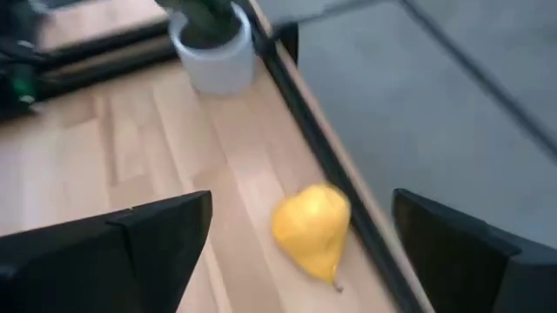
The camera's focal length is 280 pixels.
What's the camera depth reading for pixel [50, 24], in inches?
19 in
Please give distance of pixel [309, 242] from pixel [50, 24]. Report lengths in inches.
22 in
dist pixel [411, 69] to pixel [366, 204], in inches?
51 in
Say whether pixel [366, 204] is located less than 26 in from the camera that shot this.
Yes
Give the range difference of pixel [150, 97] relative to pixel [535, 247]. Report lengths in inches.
14 in
